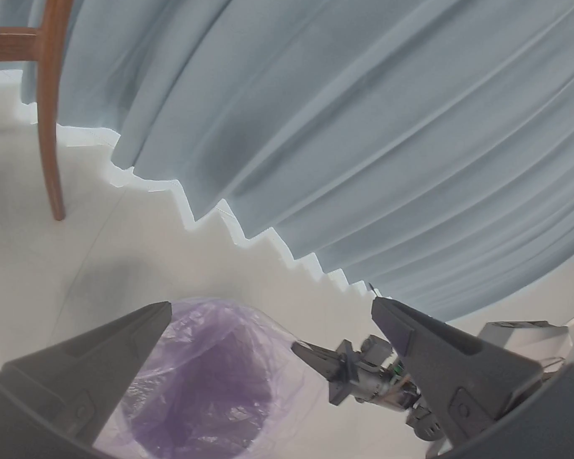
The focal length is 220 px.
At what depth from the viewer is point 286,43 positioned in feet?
1.009

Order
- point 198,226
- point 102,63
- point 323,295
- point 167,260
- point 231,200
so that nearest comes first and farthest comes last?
point 102,63, point 167,260, point 198,226, point 231,200, point 323,295

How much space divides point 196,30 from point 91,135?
44.4cm

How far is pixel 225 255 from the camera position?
62.9cm

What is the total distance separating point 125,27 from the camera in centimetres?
21.7

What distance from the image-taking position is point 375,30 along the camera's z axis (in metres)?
0.234

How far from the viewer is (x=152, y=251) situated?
18.40 inches

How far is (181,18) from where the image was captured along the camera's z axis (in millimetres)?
201

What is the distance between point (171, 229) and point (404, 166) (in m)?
0.639

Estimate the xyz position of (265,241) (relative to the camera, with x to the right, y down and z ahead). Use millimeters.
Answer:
(-77, 45, 782)

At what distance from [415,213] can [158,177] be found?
0.781 meters

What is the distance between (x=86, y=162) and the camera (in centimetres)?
39.0

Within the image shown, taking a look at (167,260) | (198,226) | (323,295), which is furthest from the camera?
(323,295)

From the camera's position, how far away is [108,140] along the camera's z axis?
1.481ft

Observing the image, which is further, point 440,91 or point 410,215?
point 410,215

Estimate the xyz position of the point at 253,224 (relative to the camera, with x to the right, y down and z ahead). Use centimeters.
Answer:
(-10.0, -1.5, 65.2)

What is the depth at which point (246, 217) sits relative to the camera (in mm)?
659

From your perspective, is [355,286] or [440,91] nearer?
[440,91]

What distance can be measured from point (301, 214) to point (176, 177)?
409 millimetres

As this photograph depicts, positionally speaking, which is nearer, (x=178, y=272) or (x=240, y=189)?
(x=178, y=272)

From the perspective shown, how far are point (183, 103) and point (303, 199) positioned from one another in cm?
35.3

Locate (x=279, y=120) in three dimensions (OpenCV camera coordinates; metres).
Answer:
(-0.012, -0.192, 0.353)

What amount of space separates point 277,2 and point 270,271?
0.710 m
